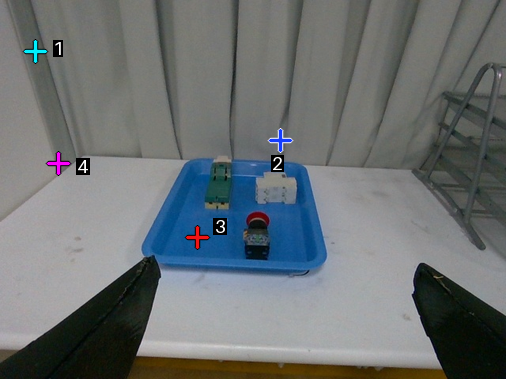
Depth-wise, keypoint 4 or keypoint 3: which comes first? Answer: Keypoint 3.
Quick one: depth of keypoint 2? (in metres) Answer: 0.717 metres.
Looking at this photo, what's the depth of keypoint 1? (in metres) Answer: 0.598 metres.
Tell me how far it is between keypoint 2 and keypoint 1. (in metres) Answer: 0.517 metres.
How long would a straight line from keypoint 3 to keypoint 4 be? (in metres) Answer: 0.402 metres.
